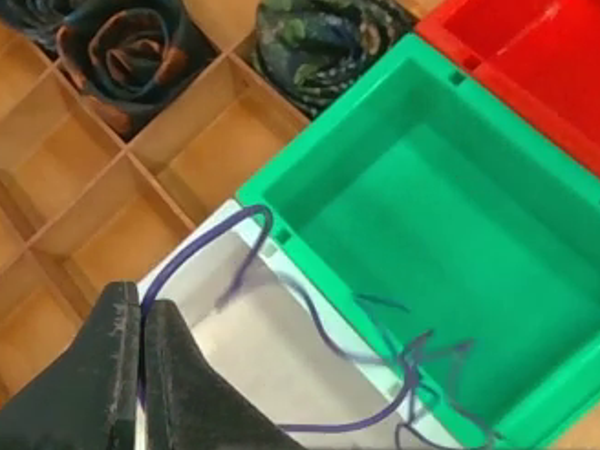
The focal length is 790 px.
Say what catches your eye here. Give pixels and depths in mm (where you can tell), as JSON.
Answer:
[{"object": "purple strand", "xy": [183, 246]}, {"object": "white bin", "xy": [282, 379], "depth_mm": 452}]

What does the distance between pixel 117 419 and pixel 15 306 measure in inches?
17.16

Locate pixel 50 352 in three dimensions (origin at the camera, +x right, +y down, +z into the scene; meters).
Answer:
(-0.158, 0.081, 0.482)

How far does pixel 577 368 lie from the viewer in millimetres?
384

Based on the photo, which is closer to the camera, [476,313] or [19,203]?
[476,313]

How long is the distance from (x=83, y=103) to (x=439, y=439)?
0.902ft

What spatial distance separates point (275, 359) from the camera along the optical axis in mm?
456

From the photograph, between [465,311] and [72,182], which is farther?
[72,182]

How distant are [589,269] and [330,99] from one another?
158 millimetres

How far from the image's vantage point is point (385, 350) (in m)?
0.37

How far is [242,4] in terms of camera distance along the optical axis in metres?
0.52

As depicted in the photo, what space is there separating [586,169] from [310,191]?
0.14 m

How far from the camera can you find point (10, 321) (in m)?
0.49

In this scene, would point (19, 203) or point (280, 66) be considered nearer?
point (280, 66)

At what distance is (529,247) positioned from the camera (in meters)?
0.45

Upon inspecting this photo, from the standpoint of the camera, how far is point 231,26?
20.39 inches

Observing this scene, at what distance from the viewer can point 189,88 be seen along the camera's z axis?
0.46 meters

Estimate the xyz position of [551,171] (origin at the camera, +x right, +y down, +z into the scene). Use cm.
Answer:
(10.9, -2.4, 37.7)
